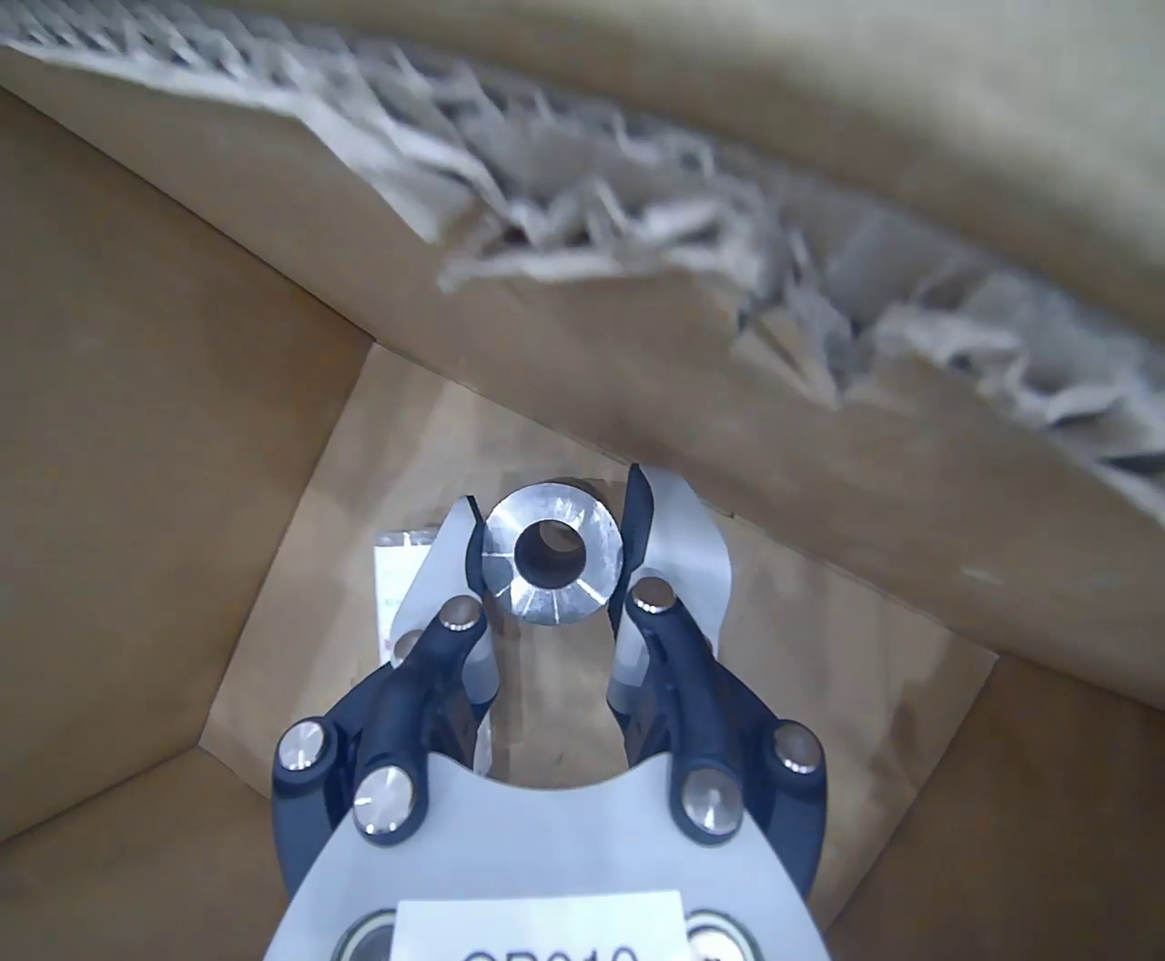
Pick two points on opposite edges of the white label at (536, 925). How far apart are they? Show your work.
True span ~ 3.8 cm
Opposite edges: (395, 925), (684, 925)
Span in the image = 684 - 395 = 289 px
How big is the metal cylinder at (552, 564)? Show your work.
True span ~ 3.7 cm
Opposite edges: (552, 481), (552, 625)
Span in the image = 625 - 481 = 144 px
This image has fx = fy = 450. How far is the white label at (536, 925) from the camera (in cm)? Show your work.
Distance from the camera = focal length * true span / span in the image = 450 * 3.8 / 289 = 5.9 cm
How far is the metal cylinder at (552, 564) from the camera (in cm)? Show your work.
Distance from the camera = focal length * true span / span in the image = 450 * 3.7 / 144 = 11.6 cm
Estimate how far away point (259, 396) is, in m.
0.164
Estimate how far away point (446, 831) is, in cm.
6.5
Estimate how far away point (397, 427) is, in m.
0.203
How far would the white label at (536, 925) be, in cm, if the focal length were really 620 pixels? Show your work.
Distance from the camera = focal length * true span / span in the image = 620 * 3.8 / 289 = 8.2 cm
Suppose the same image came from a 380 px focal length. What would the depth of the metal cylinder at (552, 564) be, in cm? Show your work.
Distance from the camera = focal length * true span / span in the image = 380 * 3.7 / 144 = 9.8 cm
